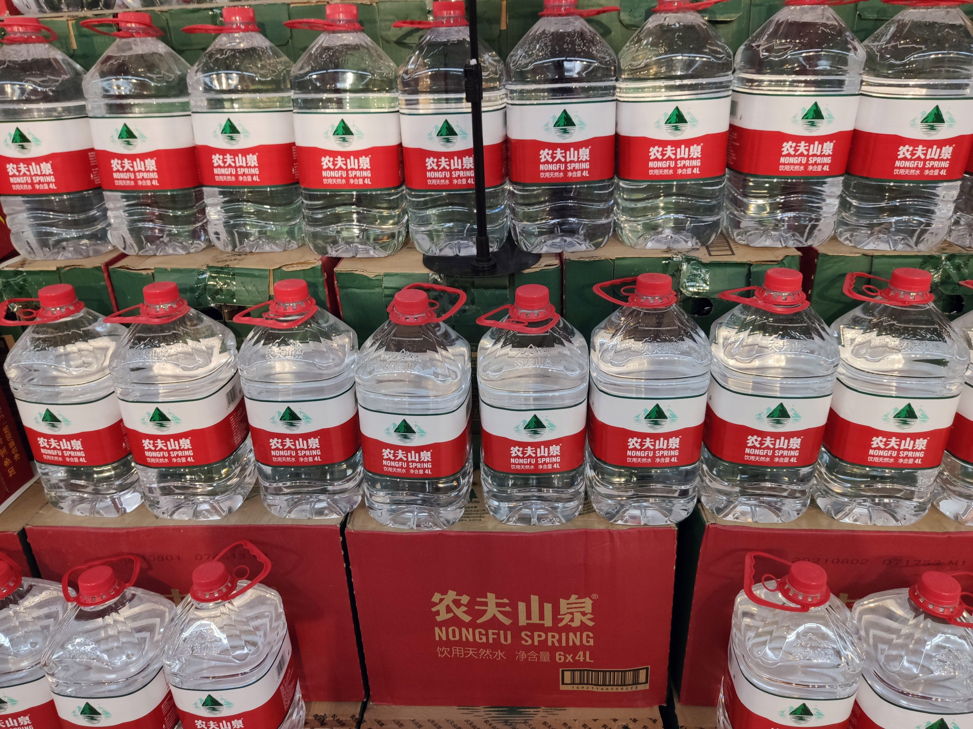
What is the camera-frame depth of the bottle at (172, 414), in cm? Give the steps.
Opposite edges: (161, 282), (199, 519)
Physical size across the view: about 32.9 cm
Size in the image = sqrt((199 - 161)^2 + (519 - 282)^2) = 240 px
Focal length: about 730 px
Depth = focal length * physical size / size in the image = 730 * 32.9 / 240 = 100.1 cm
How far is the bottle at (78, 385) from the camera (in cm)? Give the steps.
Opposite edges: (58, 283), (81, 514)
Physical size across the view: about 32.5 cm
Size in the image = sqrt((81 - 58)^2 + (514 - 283)^2) = 232 px
Depth = focal length * physical size / size in the image = 730 * 32.5 / 232 = 102.3 cm
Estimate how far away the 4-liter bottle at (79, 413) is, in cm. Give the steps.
Opposite edges: (60, 283), (83, 515)
Physical size across the view: about 32.6 cm
Size in the image = sqrt((83 - 60)^2 + (515 - 283)^2) = 233 px
Depth = focal length * physical size / size in the image = 730 * 32.6 / 233 = 102.1 cm
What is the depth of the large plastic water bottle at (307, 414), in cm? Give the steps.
Opposite edges: (292, 279), (308, 518)
Physical size across the view: about 32.7 cm
Size in the image = sqrt((308 - 292)^2 + (518 - 279)^2) = 240 px
Depth = focal length * physical size / size in the image = 730 * 32.7 / 240 = 99.5 cm
